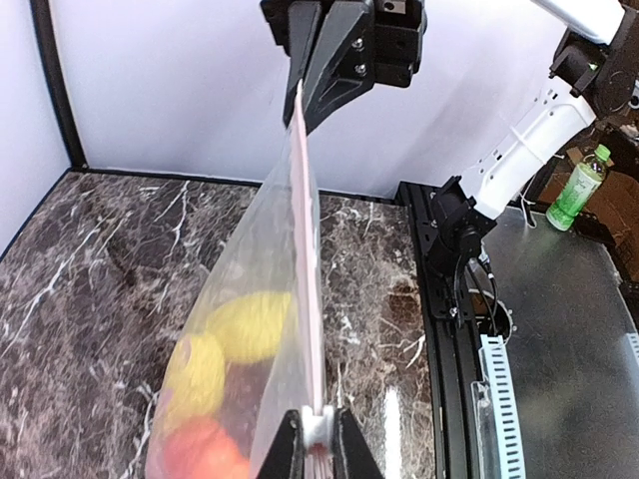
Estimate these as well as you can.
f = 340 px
<question>How much distance separates the camera from the black rail at pixel <454, 330>?</question>
<answer>0.449 m.</answer>
<question>What distance separates the black rail at pixel <454, 330> from the spot at <77, 370>?</question>
<answer>0.513 m.</answer>
<question>What depth does the camera see the spot at <49, 278> at?</question>
<answer>0.424 m.</answer>
<question>what depth is the green bottle at pixel <578, 191> at</question>
<answer>0.551 m.</answer>
<question>At what distance from the camera does the spot at <508, 419> appear?</question>
<answer>0.353 m.</answer>
